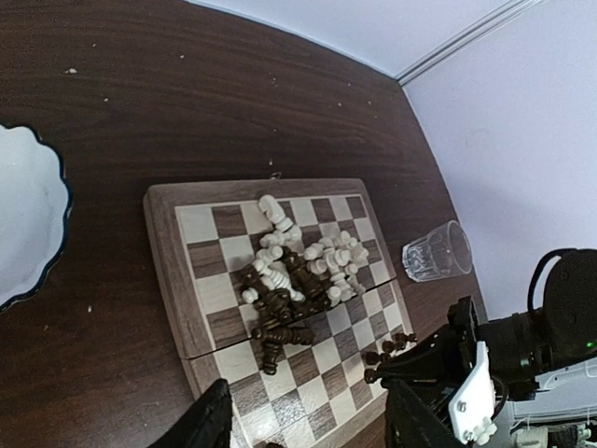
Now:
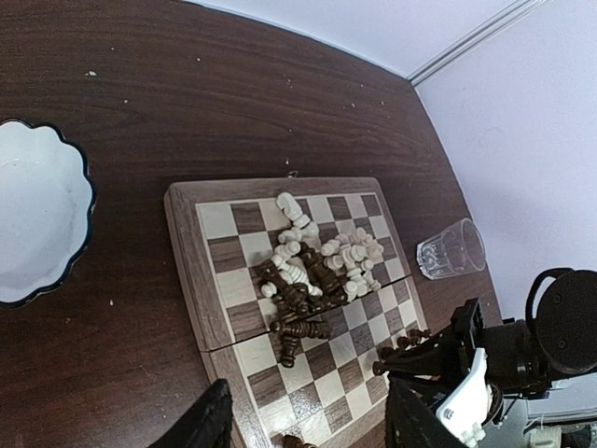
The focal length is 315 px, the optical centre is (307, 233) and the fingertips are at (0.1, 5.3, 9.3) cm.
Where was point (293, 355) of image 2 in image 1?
[275, 362]
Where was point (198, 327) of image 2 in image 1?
[177, 334]
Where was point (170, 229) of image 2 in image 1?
[149, 232]
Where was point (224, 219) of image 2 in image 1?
[204, 223]
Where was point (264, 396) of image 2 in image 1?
[246, 404]
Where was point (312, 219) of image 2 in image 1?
[295, 222]
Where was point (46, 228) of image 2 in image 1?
[22, 232]
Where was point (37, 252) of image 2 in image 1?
[13, 257]
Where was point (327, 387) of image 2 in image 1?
[311, 394]
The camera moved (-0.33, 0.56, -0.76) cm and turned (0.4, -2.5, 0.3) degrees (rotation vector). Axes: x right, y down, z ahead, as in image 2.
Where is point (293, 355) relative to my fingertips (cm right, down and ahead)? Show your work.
In image 1: (275, 362)
Lens distortion: small
Corrected for the turn = (275, 362) rotated by (-0.4, 2.5, -0.3) degrees = (289, 364)
Disparity in y = 364 - 355 = 9 px, too small to triangulate
Estimated depth ≈ 26.6 cm
Right of the camera ≈ -1.2 cm
Down from the camera ≈ 10.8 cm
Offset = (right, down, depth) - fingertips = (-1.2, 10.8, 26.6) - (0.1, 5.3, 9.3) = (-1.3, 5.5, 17.3) cm
Between the fingers? no
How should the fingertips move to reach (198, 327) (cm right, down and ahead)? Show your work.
In image 1: (177, 334)
Lens distortion: too large to triangulate
Estimated depth ≈ 23.1 cm
Right of the camera ≈ -8.6 cm
Down from the camera ≈ 7.4 cm
Offset = (right, down, depth) - fingertips = (-8.6, 7.4, 23.1) - (0.1, 5.3, 9.3) = (-8.7, 2.1, 13.8) cm
Between the fingers? no
